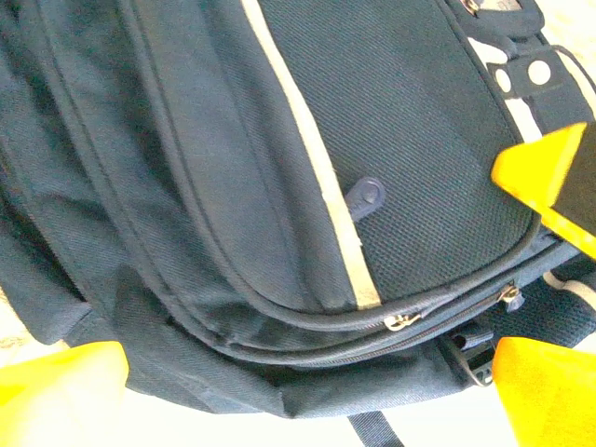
Q1. distance point 331,13 and point 544,351
(in millimeters) No need to be exact. Digits only.
A1. 171

Q2. distance point 190,427 and point 155,409
(in millimeters) No need to be exact. Digits only.
A2. 25

Q3. distance point 153,98 and point 524,371
(in millimeters) No need to be exact. Digits only.
A3. 134

